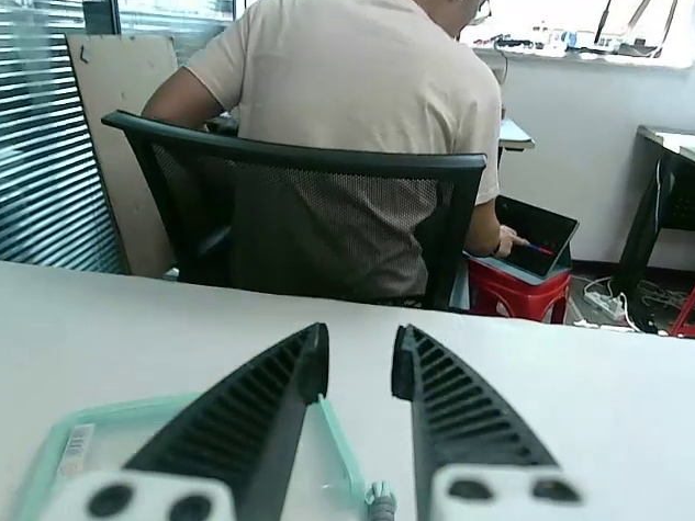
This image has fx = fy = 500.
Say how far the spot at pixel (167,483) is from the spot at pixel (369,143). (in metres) approximately 0.618 metres
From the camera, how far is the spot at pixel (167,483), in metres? approximately 0.073 metres
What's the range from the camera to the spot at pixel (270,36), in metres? approximately 0.661 metres
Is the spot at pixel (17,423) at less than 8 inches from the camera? no
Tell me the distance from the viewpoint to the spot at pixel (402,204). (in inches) approximately 24.7 inches
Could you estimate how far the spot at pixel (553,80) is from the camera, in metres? approximately 1.994 metres
